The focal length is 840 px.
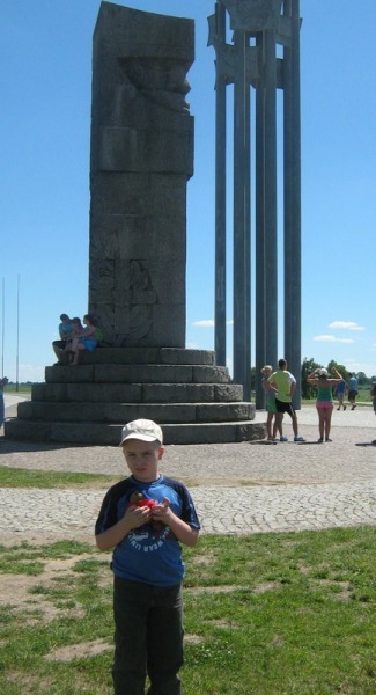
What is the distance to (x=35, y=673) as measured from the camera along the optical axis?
11.8 ft

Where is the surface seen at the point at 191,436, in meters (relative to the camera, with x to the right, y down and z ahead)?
(0.05, 1.39, 13.18)

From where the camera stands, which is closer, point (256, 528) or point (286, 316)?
point (256, 528)

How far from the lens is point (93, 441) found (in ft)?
42.7

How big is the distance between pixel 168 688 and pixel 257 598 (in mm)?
1601

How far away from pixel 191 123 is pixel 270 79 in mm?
11843

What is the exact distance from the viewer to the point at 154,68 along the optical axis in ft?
50.0

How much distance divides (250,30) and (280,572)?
24.4 metres

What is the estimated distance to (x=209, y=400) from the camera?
14133mm

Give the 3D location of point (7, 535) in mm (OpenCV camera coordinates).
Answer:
(-1386, 1444, 6453)

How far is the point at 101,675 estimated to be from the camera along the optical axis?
140 inches

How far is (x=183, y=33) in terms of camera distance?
599 inches

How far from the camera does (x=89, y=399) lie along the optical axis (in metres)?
13.8

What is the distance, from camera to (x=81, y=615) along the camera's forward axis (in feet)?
14.5

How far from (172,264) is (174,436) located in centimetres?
355

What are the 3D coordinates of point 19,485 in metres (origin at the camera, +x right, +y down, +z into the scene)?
(-1.76, 1.44, 8.78)

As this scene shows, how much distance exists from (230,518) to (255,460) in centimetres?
431

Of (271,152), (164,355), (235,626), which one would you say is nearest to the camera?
(235,626)

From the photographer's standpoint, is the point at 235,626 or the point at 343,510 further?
the point at 343,510

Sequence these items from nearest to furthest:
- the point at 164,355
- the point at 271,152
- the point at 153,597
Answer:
the point at 153,597, the point at 164,355, the point at 271,152

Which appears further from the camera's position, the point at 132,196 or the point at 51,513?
the point at 132,196

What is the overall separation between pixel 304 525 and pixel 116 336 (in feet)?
28.6

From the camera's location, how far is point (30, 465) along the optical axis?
1078 cm
